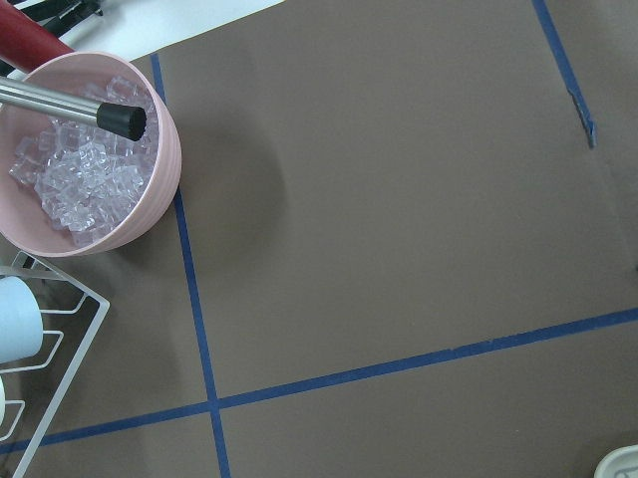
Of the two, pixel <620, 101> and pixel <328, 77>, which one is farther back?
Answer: Pixel <328, 77>.
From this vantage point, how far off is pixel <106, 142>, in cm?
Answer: 45.6 cm.
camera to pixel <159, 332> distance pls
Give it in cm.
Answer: 47.7 cm.
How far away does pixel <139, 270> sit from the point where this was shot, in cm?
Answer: 49.3 cm.
